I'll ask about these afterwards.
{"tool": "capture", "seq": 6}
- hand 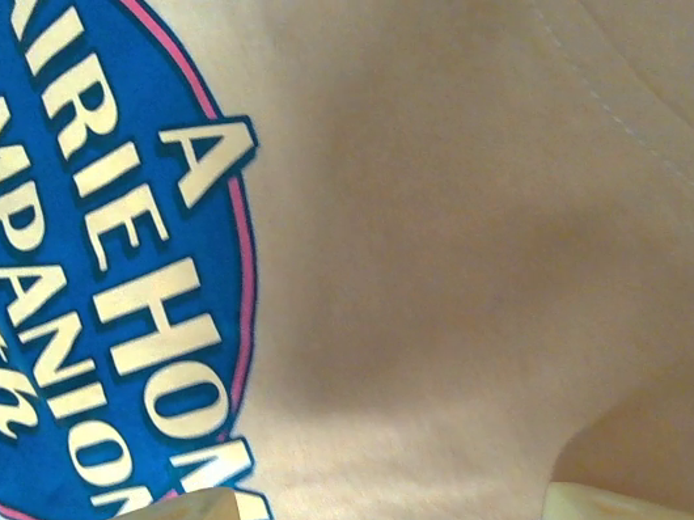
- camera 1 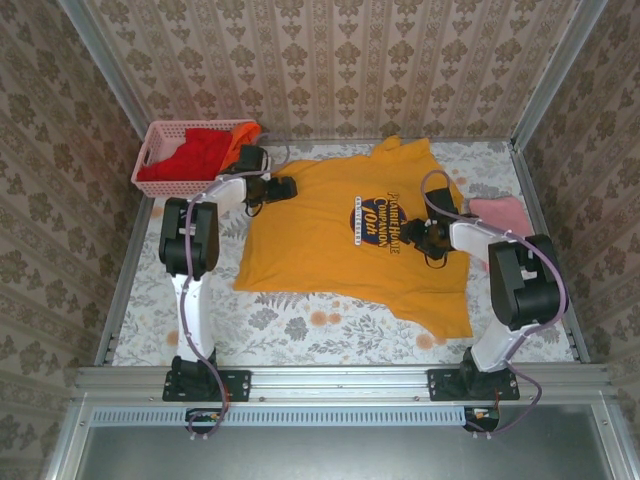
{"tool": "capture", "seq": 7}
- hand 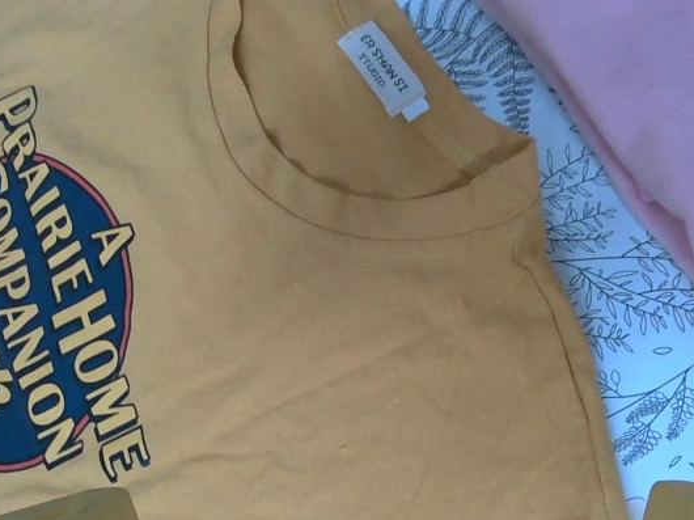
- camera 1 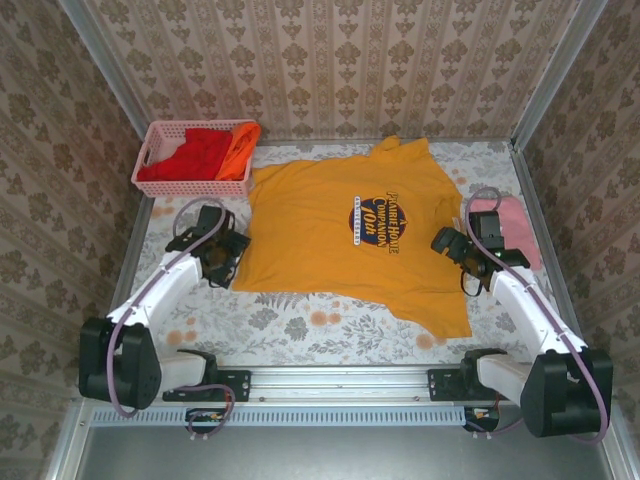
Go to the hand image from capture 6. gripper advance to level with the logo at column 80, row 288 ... 2 inches
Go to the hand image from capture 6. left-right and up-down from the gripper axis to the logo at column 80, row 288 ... 3 inches to the left, then 1 inch up
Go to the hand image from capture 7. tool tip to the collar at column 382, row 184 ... 6 inches
